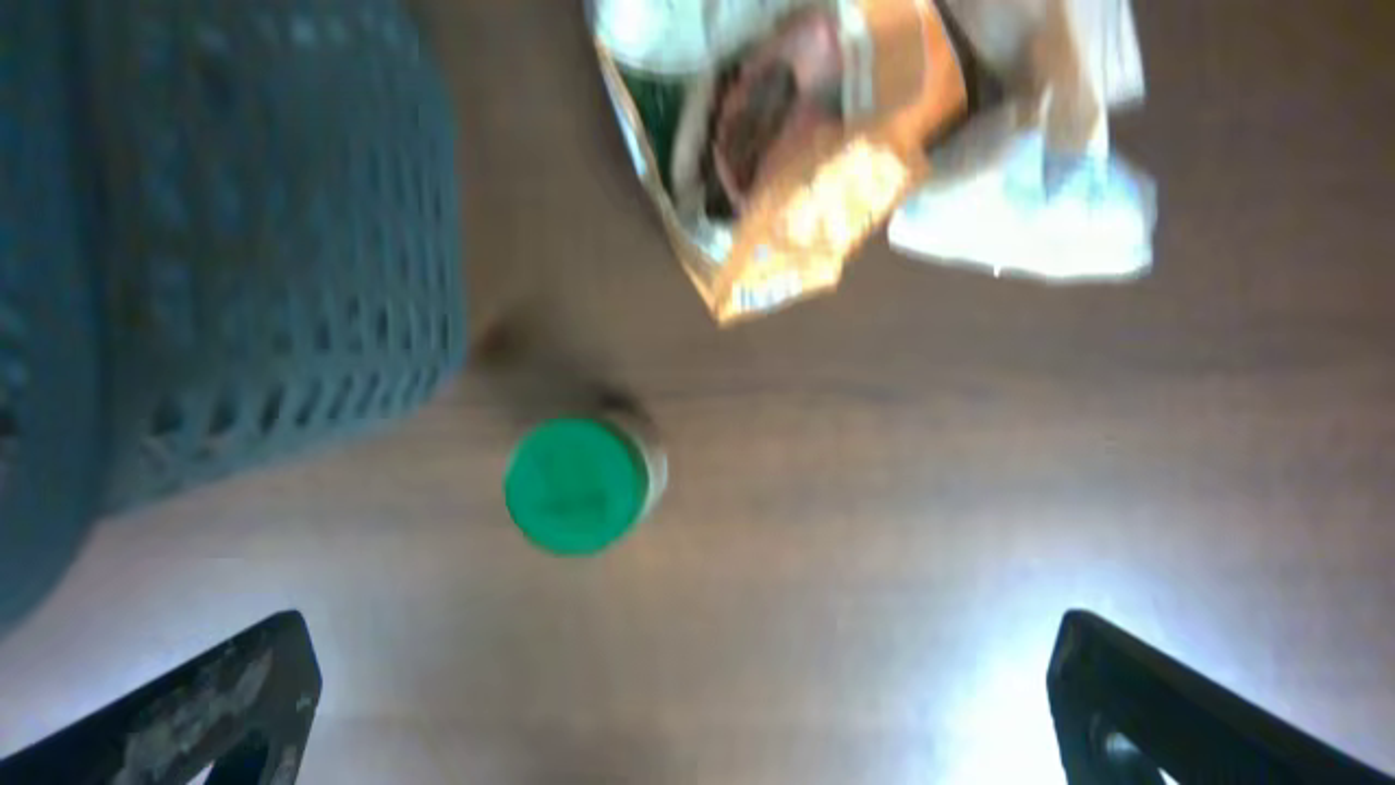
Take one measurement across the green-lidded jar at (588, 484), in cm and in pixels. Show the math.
True size ≈ 6.3 cm
Edges: (550, 421), (620, 537)
Apparent size = √((620 - 550)² + (537 - 421)²) = 135 px
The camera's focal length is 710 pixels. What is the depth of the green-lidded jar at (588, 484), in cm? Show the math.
Distance from the camera = focal length × true size / apparent size = 710 × 6.3 / 135 = 33.1 cm
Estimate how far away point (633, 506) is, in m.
0.327
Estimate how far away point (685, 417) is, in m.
0.405
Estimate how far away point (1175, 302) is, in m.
0.368
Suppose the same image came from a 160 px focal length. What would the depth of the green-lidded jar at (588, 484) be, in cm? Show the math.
Distance from the camera = focal length × true size / apparent size = 160 × 6.3 / 135 = 7.5 cm
